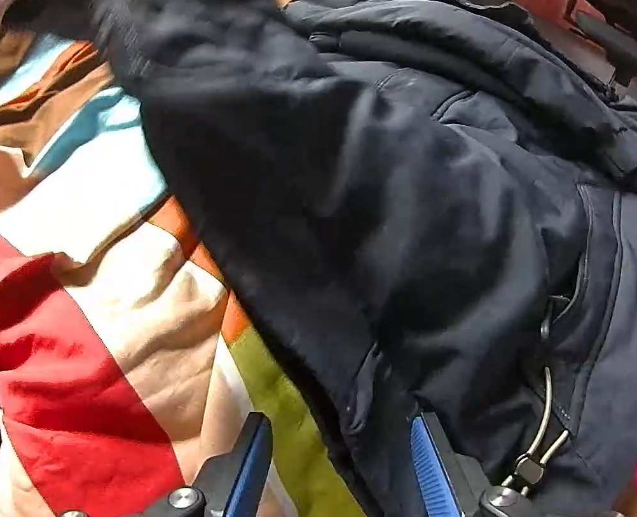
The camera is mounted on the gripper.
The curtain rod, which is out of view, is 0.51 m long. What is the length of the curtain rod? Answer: 0.51 m
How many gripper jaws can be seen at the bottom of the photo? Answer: Two
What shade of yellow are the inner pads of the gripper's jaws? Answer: They're blue, not yellow.
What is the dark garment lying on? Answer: It is lying on a colourful, multi-coloured patterned fabric.
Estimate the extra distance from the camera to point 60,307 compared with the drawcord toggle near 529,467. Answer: 70 millimetres.
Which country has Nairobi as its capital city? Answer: Kenya
